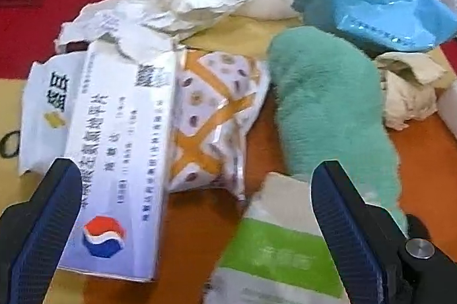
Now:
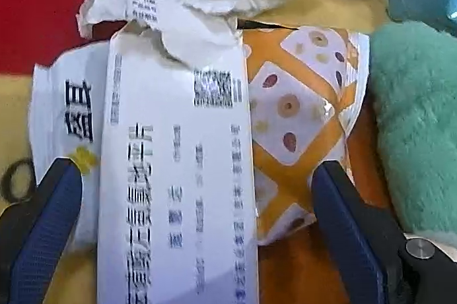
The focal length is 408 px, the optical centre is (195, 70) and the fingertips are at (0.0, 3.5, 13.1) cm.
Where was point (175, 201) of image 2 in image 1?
[113, 142]
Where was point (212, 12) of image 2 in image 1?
[157, 28]
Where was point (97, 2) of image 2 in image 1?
[68, 27]
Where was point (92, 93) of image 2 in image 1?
[69, 81]
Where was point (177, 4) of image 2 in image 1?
[133, 23]
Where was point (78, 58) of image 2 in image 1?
[62, 59]
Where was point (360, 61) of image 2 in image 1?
[263, 78]
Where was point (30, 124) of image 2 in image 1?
[22, 104]
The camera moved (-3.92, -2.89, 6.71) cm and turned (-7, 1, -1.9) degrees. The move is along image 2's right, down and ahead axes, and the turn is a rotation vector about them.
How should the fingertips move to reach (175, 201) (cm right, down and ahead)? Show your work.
Same point in image 1: (113, 142)
Lens distortion: small
Corrected for the turn = (113, 142) rotated by (7, -1, 1.9) degrees = (105, 89)
Shift in y = 89 − 201 = -112 px
Pixels from centre = 89 − 70 = 19 px
Depth = (focal length × move down − pixels from centre × move ahead) / shift = (408 × (-2.89) − 19 × 6.71) / (-112) = (-1179.12 − 127.49) / (-112) = -1306.61 / (-112) = 11.7 cm
Right of the camera = (x − centre x) × depth / focal length = (175 − 195) × 11.7 / 408 = -0.6 cm
Down from the camera = (y − centre y) × depth / focal length = (201 − 70) × 11.7 / 408 = 3.8 cm
Offset = (right, down, depth) − fingertips = (-0.6, 3.8, 11.7) − (0.0, 3.5, 13.1) = (-0.6, 0.3, -1.4) cm
Would the fingertips close on that exact spot? yes
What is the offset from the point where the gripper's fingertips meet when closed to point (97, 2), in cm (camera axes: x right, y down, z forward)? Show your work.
Same point in image 1: (68, 27)
Lens distortion: too large to triangulate
Depth ≈ 16.2 cm
Right of the camera = (x − centre x) × depth / focal length = (97 − 195) × 16.2 / 408 = -3.9 cm
Down from the camera = (y − centre y) × depth / focal length = (2 − 70) × 16.2 / 408 = -2.7 cm
Offset = (right, down, depth) − fingertips = (-3.9, -2.7, 16.2) − (0.0, 3.5, 13.1) = (-3.9, -6.2, 3.1) cm
Would the fingertips close on that exact spot? no
